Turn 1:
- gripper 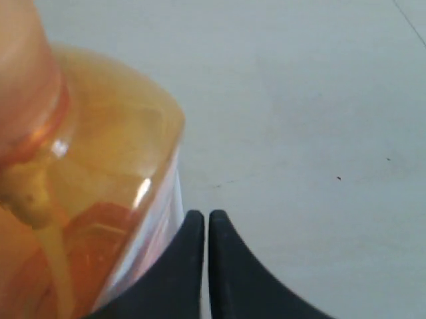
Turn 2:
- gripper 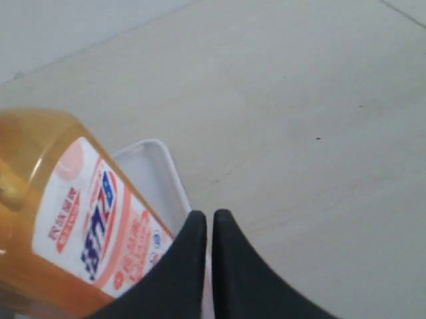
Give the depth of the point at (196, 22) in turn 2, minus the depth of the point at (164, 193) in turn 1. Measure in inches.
11.7
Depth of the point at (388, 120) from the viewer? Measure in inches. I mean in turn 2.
13.8
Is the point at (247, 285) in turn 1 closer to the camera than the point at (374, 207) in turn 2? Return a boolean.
true
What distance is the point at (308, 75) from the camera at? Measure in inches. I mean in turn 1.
16.2
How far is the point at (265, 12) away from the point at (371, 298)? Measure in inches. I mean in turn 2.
17.9
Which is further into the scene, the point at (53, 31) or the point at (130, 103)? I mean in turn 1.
point at (53, 31)
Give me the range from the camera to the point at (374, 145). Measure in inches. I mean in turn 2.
13.3
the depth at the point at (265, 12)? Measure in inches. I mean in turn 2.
21.7
